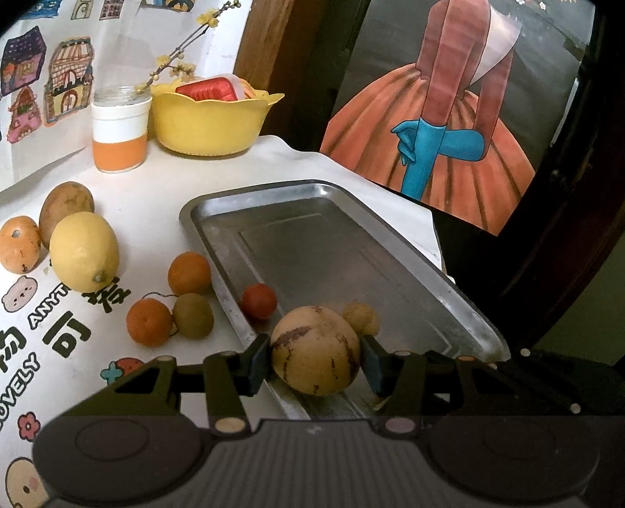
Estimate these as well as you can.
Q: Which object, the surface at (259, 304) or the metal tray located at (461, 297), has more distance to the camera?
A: The metal tray located at (461, 297) is more distant.
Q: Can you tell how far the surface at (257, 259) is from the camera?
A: It's 24.8 centimetres away.
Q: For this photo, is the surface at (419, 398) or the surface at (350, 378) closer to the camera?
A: The surface at (419, 398) is in front.
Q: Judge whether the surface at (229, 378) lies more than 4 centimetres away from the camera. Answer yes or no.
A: yes
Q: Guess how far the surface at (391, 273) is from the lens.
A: Looks like 28.0 centimetres.
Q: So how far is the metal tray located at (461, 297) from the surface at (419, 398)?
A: About 21.6 centimetres apart.
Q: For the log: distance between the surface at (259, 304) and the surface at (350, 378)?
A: Roughly 8.3 centimetres in a straight line.
